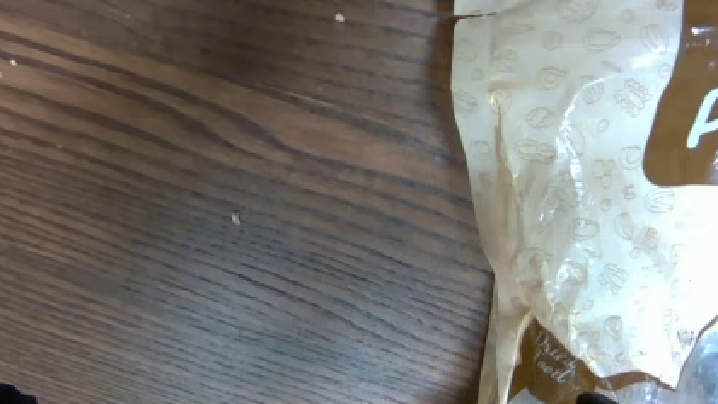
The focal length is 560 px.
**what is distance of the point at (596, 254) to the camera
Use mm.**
131 millimetres

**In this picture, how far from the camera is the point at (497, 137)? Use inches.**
5.5 inches

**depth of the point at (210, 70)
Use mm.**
147 millimetres

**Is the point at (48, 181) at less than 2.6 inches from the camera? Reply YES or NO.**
NO

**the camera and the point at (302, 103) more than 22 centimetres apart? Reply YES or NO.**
NO

